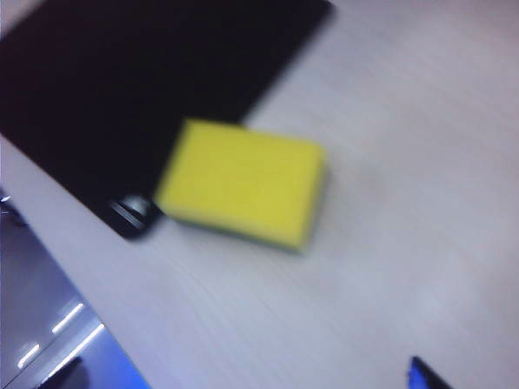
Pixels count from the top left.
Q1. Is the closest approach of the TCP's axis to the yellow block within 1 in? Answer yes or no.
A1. no

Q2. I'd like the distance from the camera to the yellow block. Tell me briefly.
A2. 10.1 in or so.

